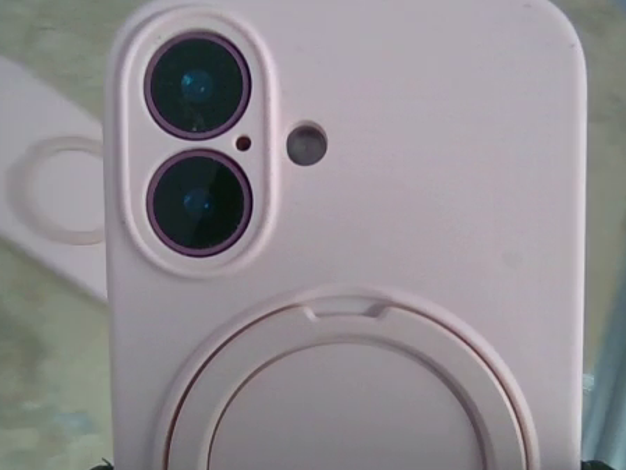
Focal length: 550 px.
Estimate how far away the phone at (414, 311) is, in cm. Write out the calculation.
True size ≈ 7.2 cm
Endpoints: (110, 311), (582, 311)
Size in pixels = 582 - 110 = 472 px
Depth = focal length · true size / size in pixels = 550 · 7.2 / 472 = 8.4 cm
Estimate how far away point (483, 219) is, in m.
0.082
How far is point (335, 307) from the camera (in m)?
0.082
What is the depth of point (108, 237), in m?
0.083
